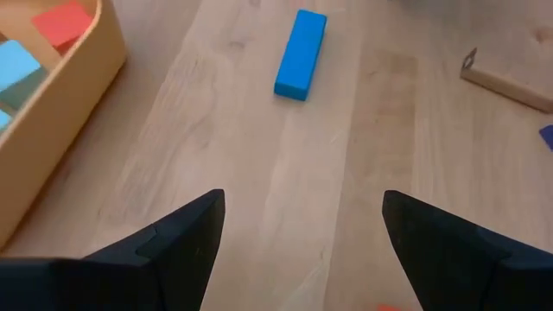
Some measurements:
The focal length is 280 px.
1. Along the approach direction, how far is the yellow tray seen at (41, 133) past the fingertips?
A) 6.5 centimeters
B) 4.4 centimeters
B
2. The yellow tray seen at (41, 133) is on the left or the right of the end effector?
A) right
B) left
B
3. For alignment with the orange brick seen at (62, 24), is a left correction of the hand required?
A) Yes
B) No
A
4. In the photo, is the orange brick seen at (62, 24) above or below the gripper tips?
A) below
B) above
B
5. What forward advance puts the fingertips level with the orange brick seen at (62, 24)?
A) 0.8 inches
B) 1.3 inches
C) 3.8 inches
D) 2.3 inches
C
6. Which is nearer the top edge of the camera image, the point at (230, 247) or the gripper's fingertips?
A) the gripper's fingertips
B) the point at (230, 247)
A
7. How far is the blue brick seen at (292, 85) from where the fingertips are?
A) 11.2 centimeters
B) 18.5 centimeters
A
